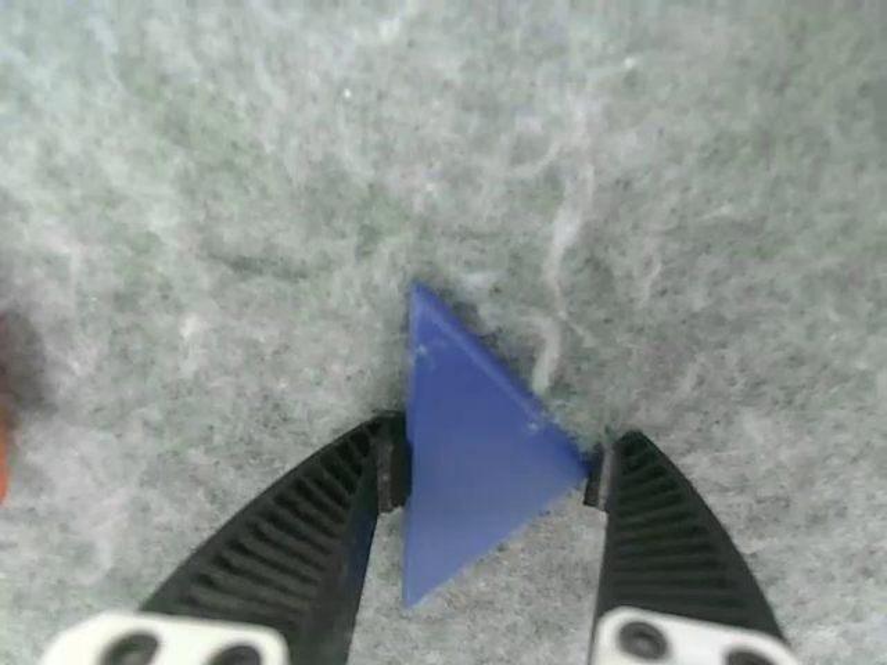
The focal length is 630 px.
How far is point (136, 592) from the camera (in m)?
0.131
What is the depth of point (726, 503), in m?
0.127
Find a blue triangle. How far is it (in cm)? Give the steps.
Position in the image: (491, 457)
Edge pixels: (412, 445), (577, 449)
Apparent span = √((577 − 412)² + (449 − 445)²) = 165 px
True span ≈ 3.0 cm
Distance from the camera = focal length × true span ÷ apparent span = 630 × 3.0 ÷ 165 = 11.5 cm
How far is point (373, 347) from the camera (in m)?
0.112
